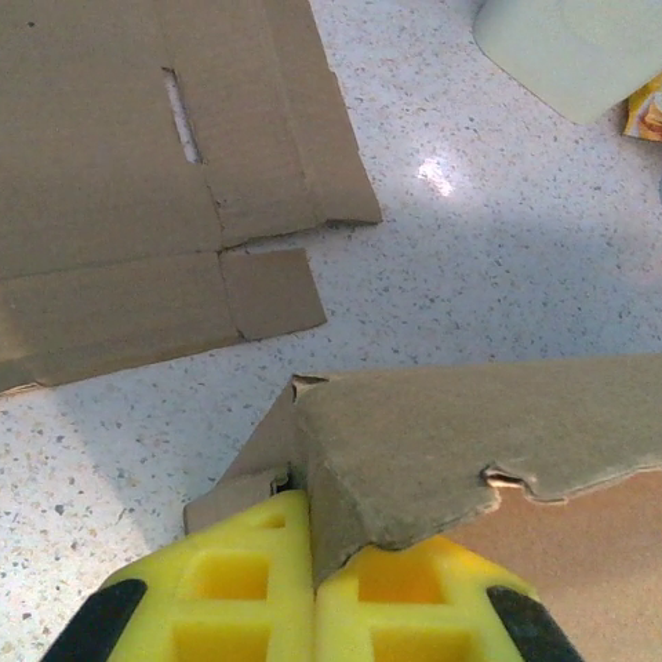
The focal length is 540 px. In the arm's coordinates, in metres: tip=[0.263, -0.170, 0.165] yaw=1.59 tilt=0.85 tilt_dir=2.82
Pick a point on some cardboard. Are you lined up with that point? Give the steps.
Cardboard: at (404, 455)
Where the gripper would land if it went straight down: (314, 527)
Gap right in the image ≈ 0.008 m
Gap up in the image ≈ 0.012 m
Image right, in the arm's axes = (cos(yaw), sin(yaw)) = (cos(1.59), sin(1.59)) = (-0.019, 1.000)
Image up, in the arm's axes = (-sin(yaw), cos(yaw)) = (-1.000, -0.019)
Move = gap right × image right + gap up × image up = 0.008 × (-0.019, 1.000) + 0.012 × (-1.000, -0.019) = (-0.012, 0.008) m
New position = tip + move = (0.263, -0.170) + (-0.012, 0.008) = (0.251, -0.162) m
Distance to move = √((-0.012)² + 0.008²) = 0.014 m
Lined up (within 0.02 m)? 0.014 < 0.02, so yes
